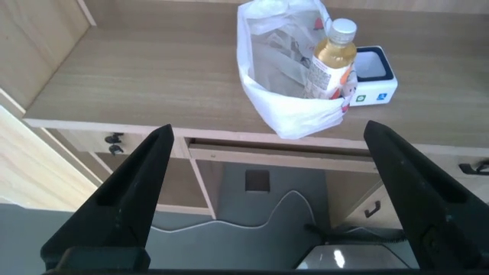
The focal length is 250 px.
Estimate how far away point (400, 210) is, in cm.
10.2
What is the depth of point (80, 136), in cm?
51.6
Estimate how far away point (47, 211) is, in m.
1.038
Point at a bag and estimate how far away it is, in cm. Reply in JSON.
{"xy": [283, 30], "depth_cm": 57.5}
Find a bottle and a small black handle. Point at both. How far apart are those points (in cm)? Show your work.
Bottle: pixel (335, 52), depth ≈ 37.3 cm
Small black handle: pixel (369, 213), depth ≈ 75.4 cm
Gap in the image plane ≈ 41.9 cm
Depth gap = 75.4 - 37.3 = 38.1 cm
Straight-line distance = √(gap in the image plane² + depth gap²) = √(41.9² + 38.1²) = 56.6 cm
